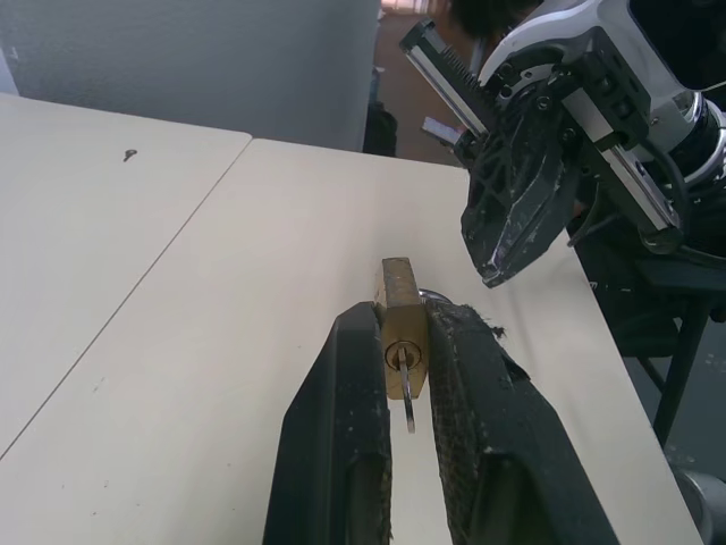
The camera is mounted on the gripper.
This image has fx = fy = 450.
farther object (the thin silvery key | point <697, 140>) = point <697, 140>
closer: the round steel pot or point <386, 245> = not found
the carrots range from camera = not in this picture
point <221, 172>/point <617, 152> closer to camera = point <617, 152>
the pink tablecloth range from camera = not in frame
